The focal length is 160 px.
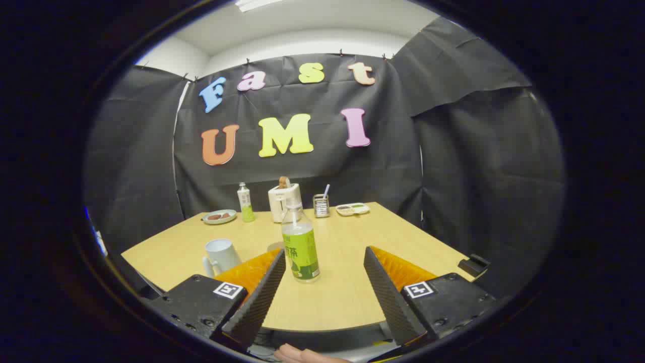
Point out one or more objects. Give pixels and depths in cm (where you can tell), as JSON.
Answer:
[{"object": "coaster", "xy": [274, 246]}, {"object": "bench", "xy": [352, 236], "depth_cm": 51.5}]

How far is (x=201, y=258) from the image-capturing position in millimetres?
328

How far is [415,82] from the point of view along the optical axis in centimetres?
76.1

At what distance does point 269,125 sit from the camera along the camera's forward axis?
92.7cm

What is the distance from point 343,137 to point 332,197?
1.418ft

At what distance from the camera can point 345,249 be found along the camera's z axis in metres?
0.429

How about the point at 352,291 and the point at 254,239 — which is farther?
the point at 254,239

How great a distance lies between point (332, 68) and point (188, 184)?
1.467 m

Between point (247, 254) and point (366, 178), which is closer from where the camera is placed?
point (247, 254)

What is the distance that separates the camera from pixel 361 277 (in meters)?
0.290

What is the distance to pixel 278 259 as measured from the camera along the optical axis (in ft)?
0.384

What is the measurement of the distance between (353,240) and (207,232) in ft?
2.005

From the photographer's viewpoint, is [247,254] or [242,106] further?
[242,106]

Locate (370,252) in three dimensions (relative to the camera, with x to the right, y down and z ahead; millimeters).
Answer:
(39, 68, 129)

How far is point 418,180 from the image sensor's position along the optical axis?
999 mm

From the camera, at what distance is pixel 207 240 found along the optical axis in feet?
1.518

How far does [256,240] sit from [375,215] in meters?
0.518

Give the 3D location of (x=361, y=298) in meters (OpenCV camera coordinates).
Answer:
(0.062, 0.238, 0.219)
